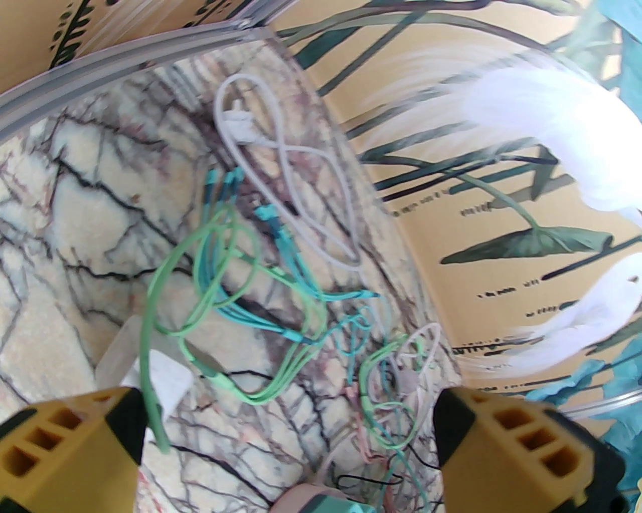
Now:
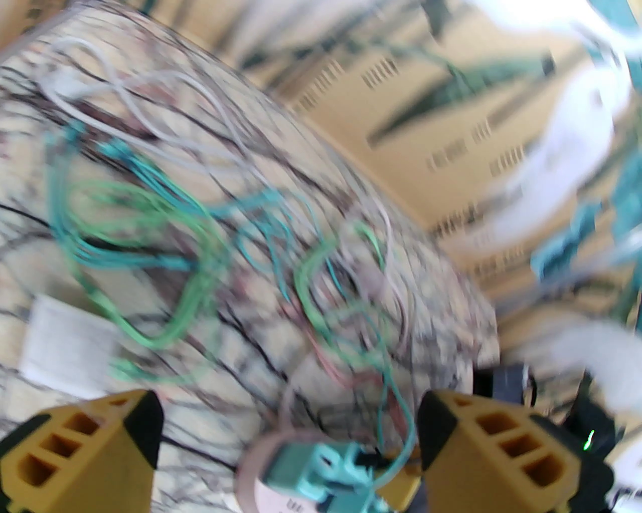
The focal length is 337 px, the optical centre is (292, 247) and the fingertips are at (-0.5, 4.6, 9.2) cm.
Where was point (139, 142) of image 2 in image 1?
[284, 212]
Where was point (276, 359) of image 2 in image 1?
[327, 429]
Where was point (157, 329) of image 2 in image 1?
[259, 388]
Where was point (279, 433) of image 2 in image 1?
[313, 486]
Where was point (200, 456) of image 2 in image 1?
[251, 490]
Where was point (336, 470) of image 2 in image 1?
out of view
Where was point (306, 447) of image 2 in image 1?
[342, 501]
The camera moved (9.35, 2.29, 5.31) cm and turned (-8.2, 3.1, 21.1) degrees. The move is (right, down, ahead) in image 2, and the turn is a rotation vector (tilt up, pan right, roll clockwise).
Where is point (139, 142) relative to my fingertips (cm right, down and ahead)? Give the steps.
In image 1: (284, 212)
Lens distortion: too large to triangulate
Estimated depth ≈ 26.6 cm
Right of the camera ≈ -13.7 cm
Down from the camera ≈ -9.3 cm
From the fingertips = (right, down, depth) − fingertips = (-13.7, -9.3, 26.6) − (-0.5, 4.6, 9.2) = (-13.2, -13.9, 17.4) cm
Between the fingers? no
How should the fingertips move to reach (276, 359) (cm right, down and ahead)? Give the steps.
In image 1: (327, 429)
Lens distortion: too large to triangulate
Estimated depth ≈ 28.5 cm
Right of the camera ≈ -1.4 cm
Down from the camera ≈ 10.0 cm
From the fingertips = (right, down, depth) − fingertips = (-1.4, 10.0, 28.5) − (-0.5, 4.6, 9.2) = (-0.9, 5.4, 19.3) cm
Between the fingers? no
